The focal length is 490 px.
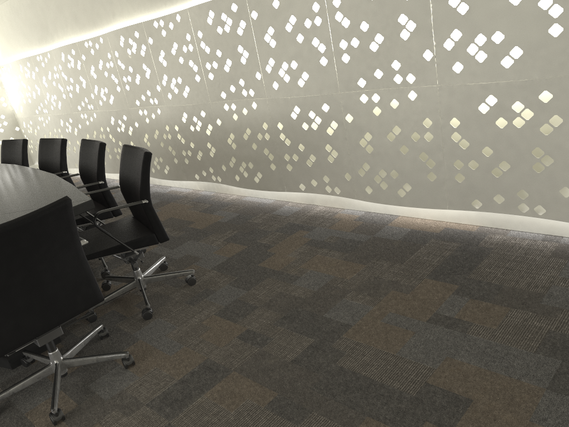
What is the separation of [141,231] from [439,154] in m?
1.55

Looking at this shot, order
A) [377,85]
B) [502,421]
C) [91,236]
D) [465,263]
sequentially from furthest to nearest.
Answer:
[377,85] → [91,236] → [465,263] → [502,421]

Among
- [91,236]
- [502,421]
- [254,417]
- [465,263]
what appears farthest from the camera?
[91,236]

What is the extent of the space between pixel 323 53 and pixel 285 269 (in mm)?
1224

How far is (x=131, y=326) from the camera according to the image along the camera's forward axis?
2339 millimetres

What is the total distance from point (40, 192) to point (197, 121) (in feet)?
5.31

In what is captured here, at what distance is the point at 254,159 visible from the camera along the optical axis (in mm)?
3510

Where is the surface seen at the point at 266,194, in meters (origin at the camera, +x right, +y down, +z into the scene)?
(-0.14, -0.14, 3.70)

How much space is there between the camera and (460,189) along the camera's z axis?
252 centimetres

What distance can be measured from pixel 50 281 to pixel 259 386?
0.85 meters

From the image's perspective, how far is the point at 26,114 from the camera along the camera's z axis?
615 cm

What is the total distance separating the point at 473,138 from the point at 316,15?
3.54 feet

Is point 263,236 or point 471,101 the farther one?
point 263,236

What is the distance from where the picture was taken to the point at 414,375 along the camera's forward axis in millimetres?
1662

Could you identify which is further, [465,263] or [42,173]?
[42,173]

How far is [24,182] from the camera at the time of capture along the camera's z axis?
2.69 meters

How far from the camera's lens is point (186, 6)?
137 inches

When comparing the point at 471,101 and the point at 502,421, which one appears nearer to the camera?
the point at 502,421

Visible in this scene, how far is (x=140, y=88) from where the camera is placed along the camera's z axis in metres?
4.20

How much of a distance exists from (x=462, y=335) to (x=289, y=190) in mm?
1819

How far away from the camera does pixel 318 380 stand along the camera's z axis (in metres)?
1.73

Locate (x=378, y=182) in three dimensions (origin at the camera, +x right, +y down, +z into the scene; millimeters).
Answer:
(561, -187, 2935)

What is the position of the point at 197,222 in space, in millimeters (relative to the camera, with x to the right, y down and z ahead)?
(-620, 65, 3513)
